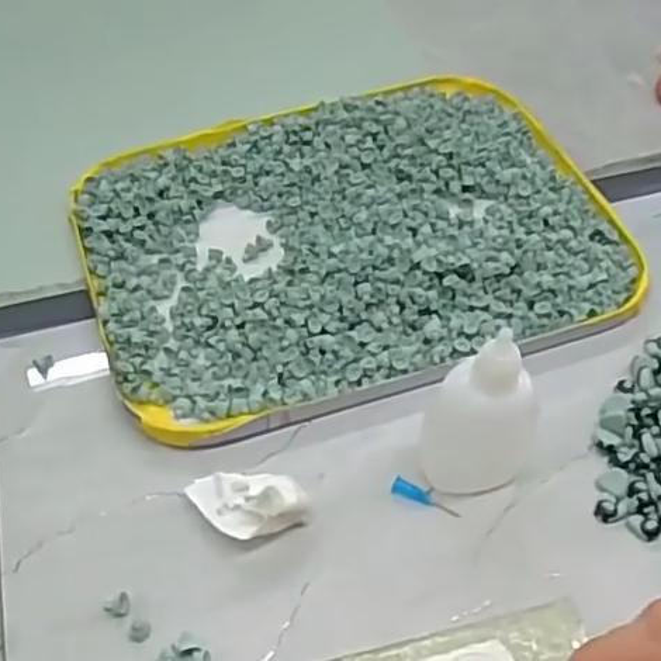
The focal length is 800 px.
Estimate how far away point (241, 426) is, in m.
0.415
